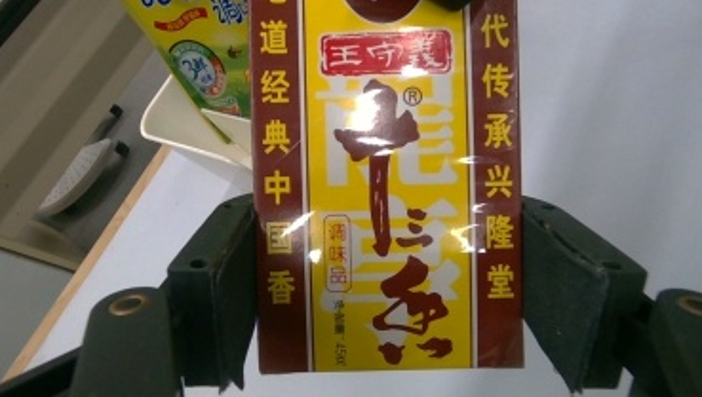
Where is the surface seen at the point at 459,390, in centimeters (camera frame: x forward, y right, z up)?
(20.2, 5.3, -9.4)

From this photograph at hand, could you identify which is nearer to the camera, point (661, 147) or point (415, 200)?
point (415, 200)

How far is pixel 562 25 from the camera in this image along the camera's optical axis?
27.6 centimetres

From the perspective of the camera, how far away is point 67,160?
122.4cm

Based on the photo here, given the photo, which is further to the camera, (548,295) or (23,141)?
(23,141)

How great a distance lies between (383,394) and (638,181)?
17.0 cm

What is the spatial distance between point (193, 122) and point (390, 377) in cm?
23.0

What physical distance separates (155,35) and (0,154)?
1.177 metres

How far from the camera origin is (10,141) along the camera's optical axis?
110.7 cm

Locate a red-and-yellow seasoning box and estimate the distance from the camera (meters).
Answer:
(385, 200), 0.080 meters

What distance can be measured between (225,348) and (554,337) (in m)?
0.057

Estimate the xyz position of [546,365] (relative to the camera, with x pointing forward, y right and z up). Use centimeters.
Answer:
(19.0, 9.0, -7.7)

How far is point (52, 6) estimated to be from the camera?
1117 millimetres

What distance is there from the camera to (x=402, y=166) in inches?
3.16

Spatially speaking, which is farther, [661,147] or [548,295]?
[661,147]

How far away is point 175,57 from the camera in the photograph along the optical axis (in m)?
0.270

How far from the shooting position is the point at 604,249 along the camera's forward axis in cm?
6.9

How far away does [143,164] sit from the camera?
1.620 m
